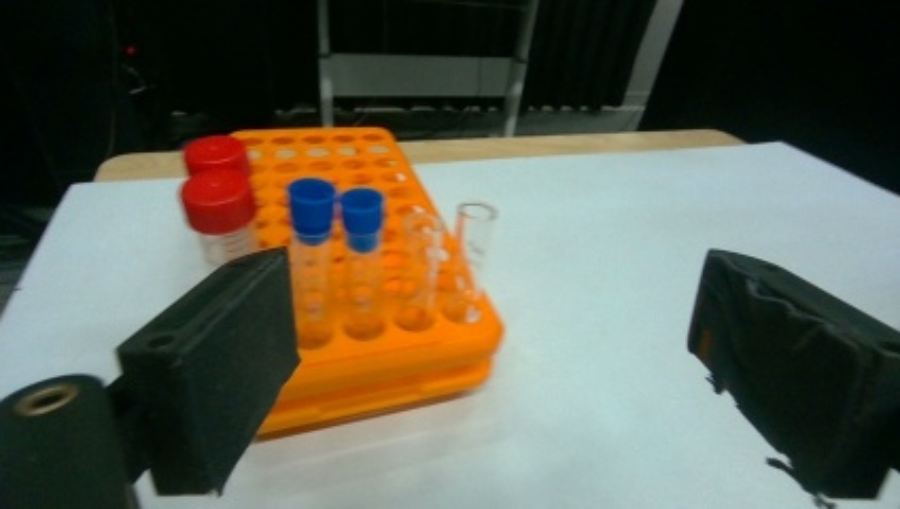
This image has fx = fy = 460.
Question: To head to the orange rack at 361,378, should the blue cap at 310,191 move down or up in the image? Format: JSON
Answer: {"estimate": "down"}

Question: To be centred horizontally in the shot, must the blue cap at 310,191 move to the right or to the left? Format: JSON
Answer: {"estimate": "right"}

